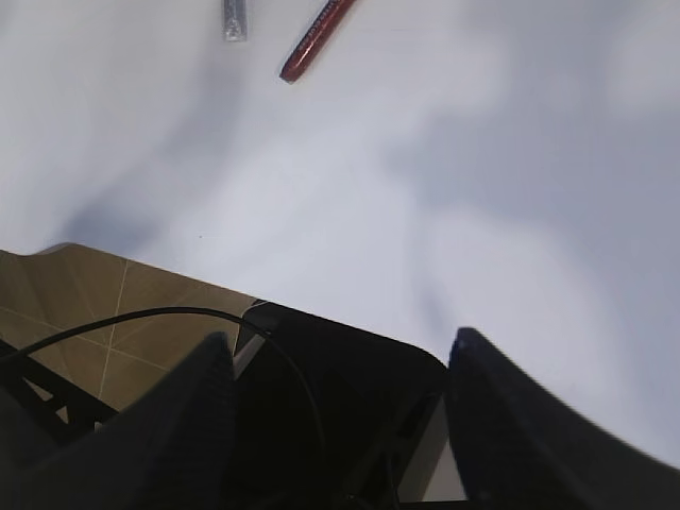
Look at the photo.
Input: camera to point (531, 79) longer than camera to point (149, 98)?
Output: No
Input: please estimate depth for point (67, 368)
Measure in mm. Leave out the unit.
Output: 1409
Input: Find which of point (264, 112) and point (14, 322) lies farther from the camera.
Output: point (14, 322)
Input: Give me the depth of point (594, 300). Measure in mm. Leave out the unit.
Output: 323
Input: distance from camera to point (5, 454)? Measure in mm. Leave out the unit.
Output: 473
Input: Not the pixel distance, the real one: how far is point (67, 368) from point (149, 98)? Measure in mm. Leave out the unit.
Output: 1233
